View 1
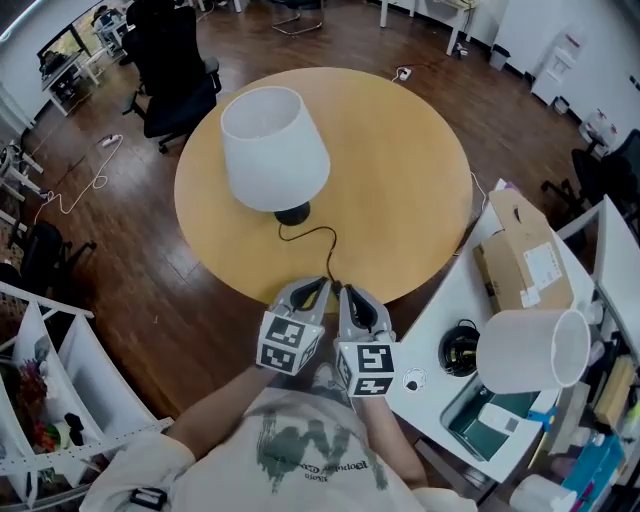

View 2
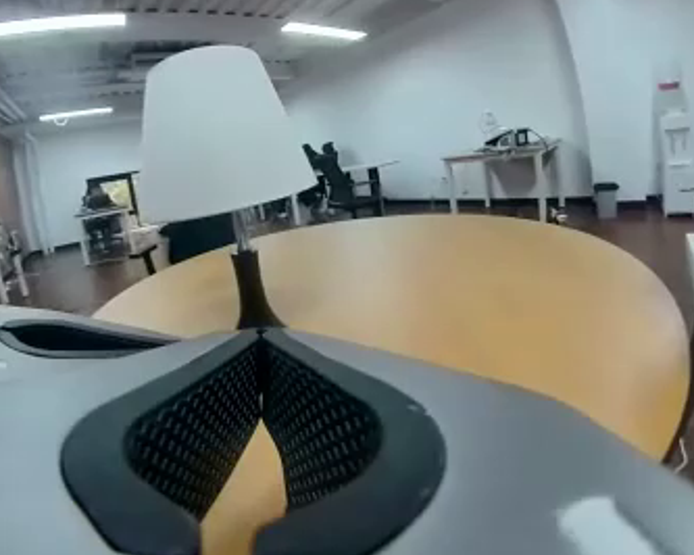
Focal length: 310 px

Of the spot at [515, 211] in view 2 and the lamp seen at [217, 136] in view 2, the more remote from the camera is the spot at [515, 211] in view 2.
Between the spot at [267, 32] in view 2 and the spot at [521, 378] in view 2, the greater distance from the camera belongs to the spot at [267, 32] in view 2.
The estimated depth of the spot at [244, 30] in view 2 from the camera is 297 cm.
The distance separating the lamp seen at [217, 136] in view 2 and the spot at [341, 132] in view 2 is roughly 523 cm.
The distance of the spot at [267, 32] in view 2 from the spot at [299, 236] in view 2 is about 385 cm.
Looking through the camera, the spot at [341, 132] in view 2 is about 496 cm away.
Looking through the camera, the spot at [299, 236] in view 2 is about 98 cm away.
